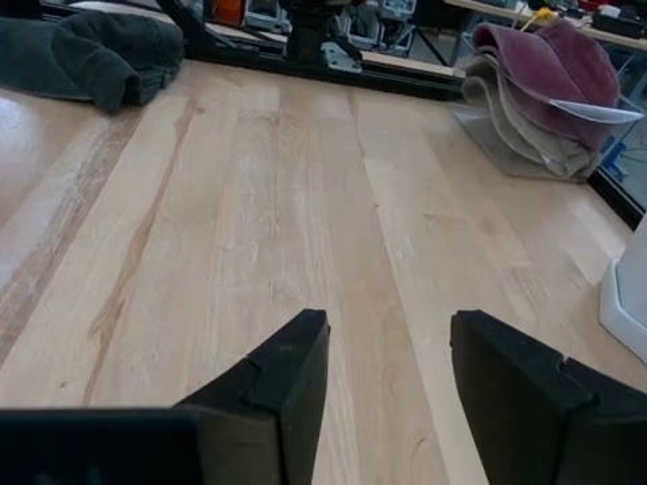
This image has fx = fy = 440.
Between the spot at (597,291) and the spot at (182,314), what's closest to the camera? The spot at (182,314)
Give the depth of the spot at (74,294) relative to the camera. 11.1 inches
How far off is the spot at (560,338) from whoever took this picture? 12.7 inches
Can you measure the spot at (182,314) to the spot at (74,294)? 2.7 inches
